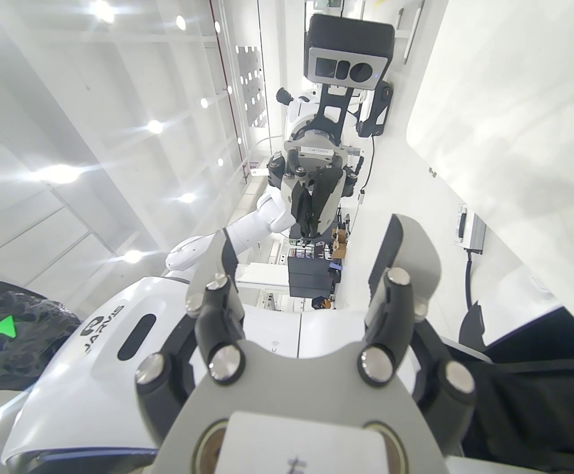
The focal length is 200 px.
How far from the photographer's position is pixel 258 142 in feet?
24.018

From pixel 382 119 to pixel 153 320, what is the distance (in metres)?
3.158

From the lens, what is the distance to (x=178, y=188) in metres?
5.241

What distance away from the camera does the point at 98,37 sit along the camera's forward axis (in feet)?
11.592

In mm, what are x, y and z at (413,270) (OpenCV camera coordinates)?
(43, 19, 78)

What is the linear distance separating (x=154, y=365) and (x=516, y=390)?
72.8cm

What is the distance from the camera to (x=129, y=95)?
4115 millimetres

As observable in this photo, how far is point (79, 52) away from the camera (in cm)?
336.1

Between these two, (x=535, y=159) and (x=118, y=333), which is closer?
(x=535, y=159)

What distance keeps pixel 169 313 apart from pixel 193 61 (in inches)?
281.41

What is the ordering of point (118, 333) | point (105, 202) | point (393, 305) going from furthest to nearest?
point (105, 202)
point (118, 333)
point (393, 305)

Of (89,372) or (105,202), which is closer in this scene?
(89,372)

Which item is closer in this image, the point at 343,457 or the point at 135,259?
the point at 343,457

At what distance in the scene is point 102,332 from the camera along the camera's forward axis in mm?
312

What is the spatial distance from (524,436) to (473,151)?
1.921 ft

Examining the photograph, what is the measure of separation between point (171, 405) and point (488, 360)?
75.5 centimetres

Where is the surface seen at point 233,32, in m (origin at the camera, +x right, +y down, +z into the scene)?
(-2.099, -5.620, 5.924)

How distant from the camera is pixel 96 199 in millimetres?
3922

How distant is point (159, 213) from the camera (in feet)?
15.918

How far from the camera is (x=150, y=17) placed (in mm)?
4258

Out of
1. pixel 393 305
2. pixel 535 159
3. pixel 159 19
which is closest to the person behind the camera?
pixel 393 305

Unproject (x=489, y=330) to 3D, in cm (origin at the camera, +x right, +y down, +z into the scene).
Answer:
(55.3, 32.5, 59.8)

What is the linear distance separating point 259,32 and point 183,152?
4093 millimetres
